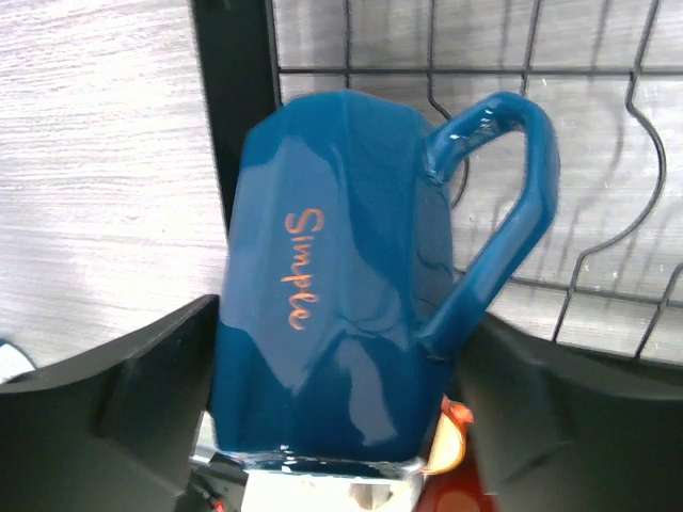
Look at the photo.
Query: Measure the blue mug at column 342, row 320 to the surface at column 449, row 133, straight line. Answer in centimeters. No need to be exact. Spell it out.
Result: Five centimetres
Query: Depth of the surface at column 9, row 376 from the viewer, in centimeters? No need to be exact. Spell it out.
Result: Forty-four centimetres
Query: ok so the surface at column 26, row 234 and the blue mug at column 342, row 320, which one is further away from the camera in this shot
Result: The surface at column 26, row 234
Query: I'd like the distance from the camera to the surface at column 42, row 236. Answer in centimeters. No need to be exact. Spell it out.
Result: Thirty-four centimetres
Query: Say the depth of the surface at column 397, row 60. Answer in centimeters. No need to be exact. Spell it out.
Result: Eighteen centimetres
Query: What's the camera's distance to the surface at column 449, row 133, in centimeters? No need to be exact. Spell it out.
Result: Eleven centimetres
